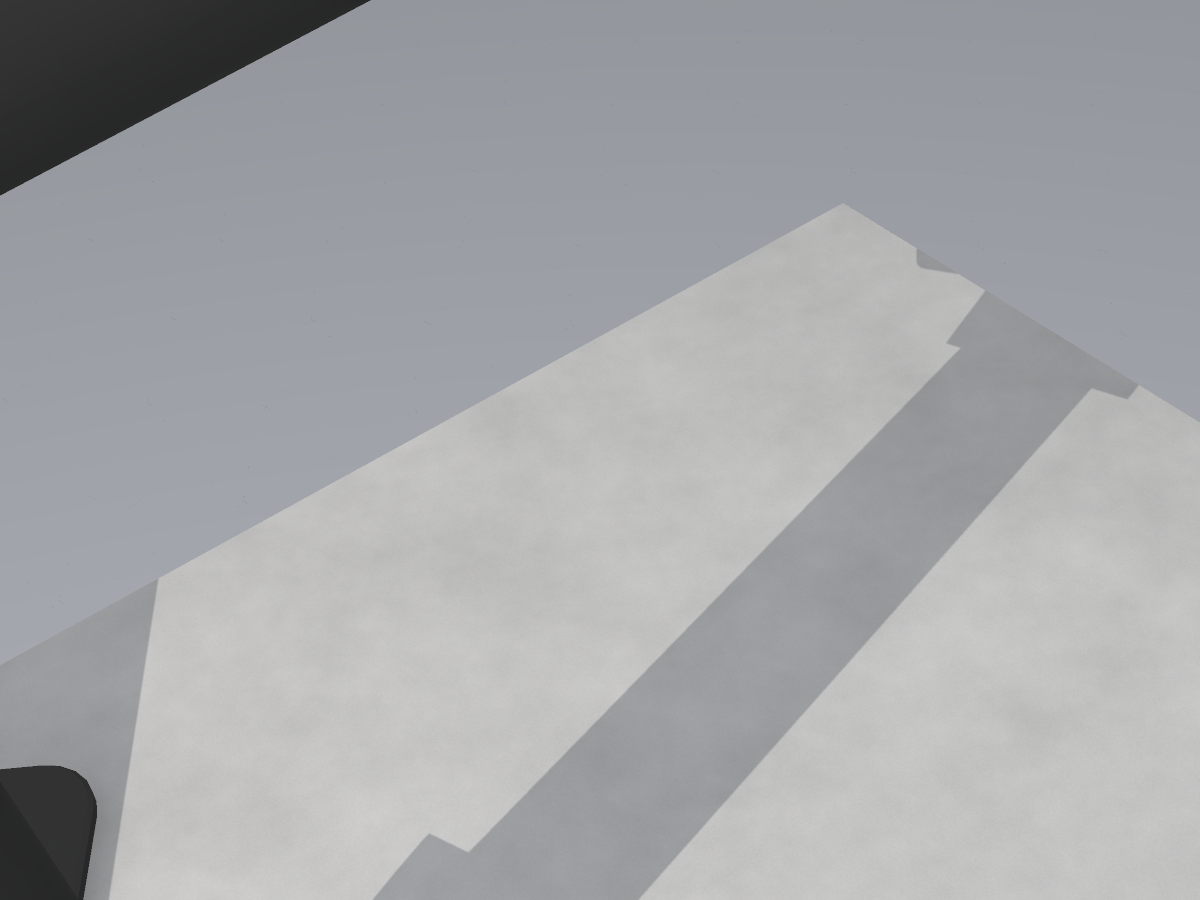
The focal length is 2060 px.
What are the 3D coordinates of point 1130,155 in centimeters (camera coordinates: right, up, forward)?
(65.5, 36.3, 254.2)

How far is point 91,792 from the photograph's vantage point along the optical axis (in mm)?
861

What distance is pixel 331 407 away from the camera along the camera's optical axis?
7.583 ft

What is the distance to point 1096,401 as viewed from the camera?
1.00 m

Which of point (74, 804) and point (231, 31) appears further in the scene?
point (74, 804)

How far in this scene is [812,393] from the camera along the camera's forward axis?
1.02 meters

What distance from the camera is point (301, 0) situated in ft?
1.49

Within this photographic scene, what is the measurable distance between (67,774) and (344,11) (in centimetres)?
48.5

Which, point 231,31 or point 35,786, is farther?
point 35,786

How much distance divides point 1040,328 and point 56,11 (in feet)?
2.37

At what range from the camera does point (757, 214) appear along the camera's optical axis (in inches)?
99.04

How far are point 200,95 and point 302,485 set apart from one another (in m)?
0.84

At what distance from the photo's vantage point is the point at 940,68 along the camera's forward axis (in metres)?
2.72

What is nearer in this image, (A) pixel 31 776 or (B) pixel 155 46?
(B) pixel 155 46

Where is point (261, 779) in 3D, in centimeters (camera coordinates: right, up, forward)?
(-14.3, -13.9, 87.0)

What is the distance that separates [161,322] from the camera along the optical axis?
2455mm

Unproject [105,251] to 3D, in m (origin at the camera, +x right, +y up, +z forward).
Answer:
(-0.618, 0.248, 2.574)

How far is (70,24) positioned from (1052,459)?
0.66 metres

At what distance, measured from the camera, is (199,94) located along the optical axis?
2833 mm

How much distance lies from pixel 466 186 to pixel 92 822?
5.996ft

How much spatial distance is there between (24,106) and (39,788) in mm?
521
